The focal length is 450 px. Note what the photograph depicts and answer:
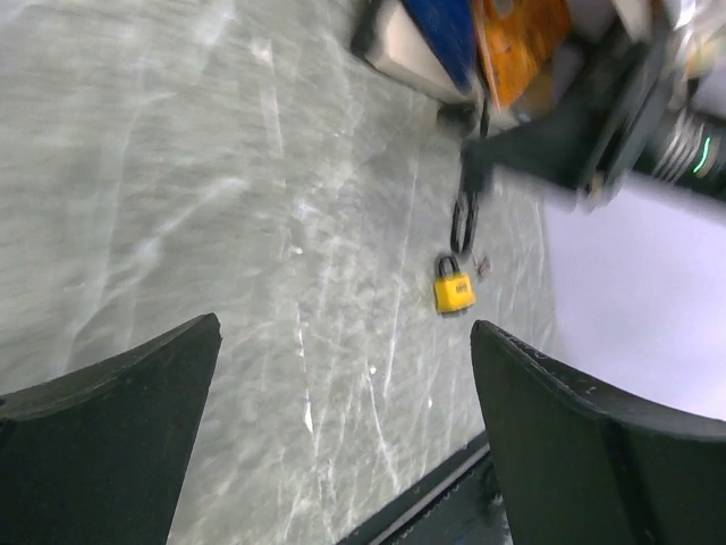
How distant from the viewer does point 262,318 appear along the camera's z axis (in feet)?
1.116

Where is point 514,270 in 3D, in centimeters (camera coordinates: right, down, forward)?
(23.8, -0.7, 69.0)

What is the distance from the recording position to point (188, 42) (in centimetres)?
30.9

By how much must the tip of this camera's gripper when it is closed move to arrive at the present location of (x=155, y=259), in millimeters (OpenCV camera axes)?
(-126, -28, 134)

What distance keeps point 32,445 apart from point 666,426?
0.317 ft

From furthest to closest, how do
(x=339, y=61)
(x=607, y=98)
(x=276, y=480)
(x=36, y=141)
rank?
(x=339, y=61) > (x=276, y=480) > (x=607, y=98) > (x=36, y=141)

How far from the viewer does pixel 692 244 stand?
2.275 ft

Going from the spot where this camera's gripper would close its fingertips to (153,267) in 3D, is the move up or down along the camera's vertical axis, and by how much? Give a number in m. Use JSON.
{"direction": "up", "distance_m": 0.023}

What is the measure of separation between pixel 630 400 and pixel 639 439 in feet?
0.096

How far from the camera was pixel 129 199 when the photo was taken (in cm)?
27.3

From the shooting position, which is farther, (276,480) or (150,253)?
(276,480)

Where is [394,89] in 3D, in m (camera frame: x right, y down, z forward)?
(0.036, -0.204, 0.484)

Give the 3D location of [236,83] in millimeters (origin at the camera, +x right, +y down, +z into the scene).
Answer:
(-95, -146, 336)

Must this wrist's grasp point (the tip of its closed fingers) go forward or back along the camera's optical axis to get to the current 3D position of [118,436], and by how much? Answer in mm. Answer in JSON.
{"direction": "back", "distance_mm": 60}

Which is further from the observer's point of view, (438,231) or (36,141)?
(438,231)

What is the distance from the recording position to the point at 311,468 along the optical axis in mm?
366

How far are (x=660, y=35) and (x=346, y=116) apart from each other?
257mm

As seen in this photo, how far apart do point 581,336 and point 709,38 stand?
1.618 feet

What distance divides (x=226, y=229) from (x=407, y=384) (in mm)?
256

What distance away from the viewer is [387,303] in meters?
0.453

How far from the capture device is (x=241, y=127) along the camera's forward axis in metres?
0.337

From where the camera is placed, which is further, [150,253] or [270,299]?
[270,299]

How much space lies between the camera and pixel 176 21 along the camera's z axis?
30.3 centimetres

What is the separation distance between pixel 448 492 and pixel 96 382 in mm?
514

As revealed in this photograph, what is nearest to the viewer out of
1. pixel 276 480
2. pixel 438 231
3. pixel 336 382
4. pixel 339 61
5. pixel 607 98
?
pixel 607 98

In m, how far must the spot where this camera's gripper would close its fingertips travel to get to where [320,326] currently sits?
0.237

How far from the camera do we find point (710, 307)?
2.260ft
